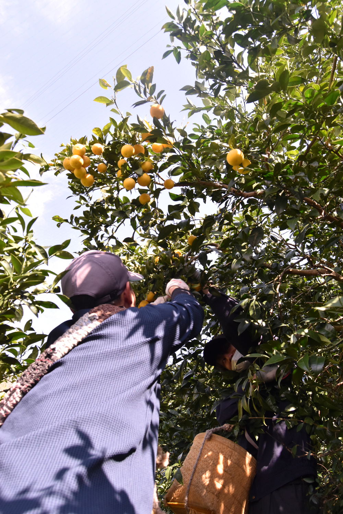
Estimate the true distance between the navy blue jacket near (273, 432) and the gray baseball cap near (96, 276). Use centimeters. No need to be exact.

approx 89 cm

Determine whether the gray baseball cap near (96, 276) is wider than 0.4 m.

nope

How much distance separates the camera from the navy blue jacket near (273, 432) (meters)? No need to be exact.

About 1.70 m from the camera.

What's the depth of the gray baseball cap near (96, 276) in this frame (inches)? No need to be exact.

Looks like 57 in.

